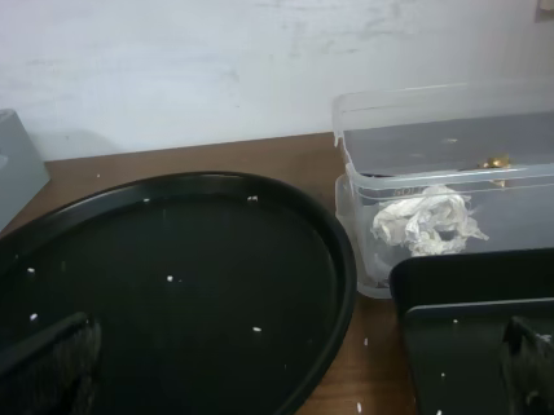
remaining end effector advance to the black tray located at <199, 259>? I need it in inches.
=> about 9.9in
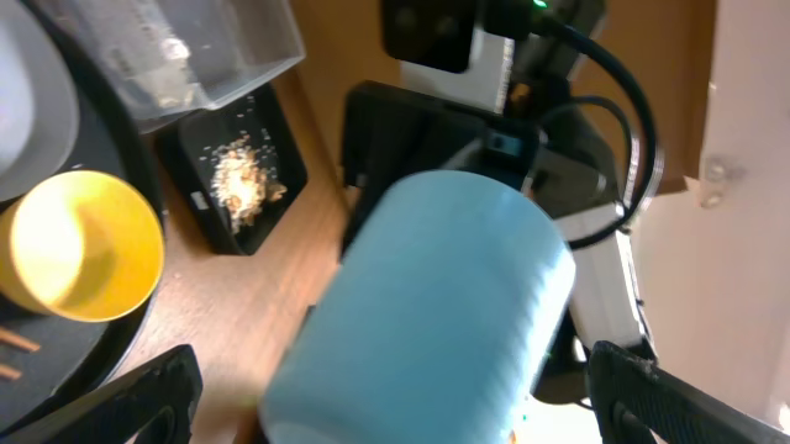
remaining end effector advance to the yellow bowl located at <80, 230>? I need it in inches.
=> about 9.3in
